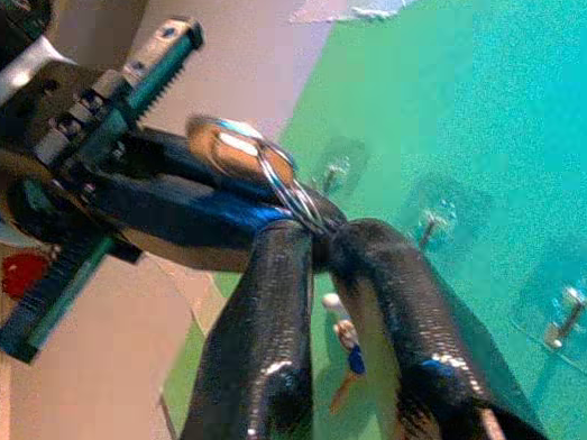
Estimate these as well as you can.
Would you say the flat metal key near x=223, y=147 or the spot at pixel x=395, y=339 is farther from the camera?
flat metal key near x=223, y=147
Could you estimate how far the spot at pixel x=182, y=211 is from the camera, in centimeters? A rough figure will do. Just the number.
12
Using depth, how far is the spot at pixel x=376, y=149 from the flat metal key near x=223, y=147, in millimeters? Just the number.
237
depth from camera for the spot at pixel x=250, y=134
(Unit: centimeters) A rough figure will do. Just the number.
11
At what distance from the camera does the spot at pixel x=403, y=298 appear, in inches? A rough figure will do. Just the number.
3
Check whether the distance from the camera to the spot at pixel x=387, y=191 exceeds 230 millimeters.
Yes
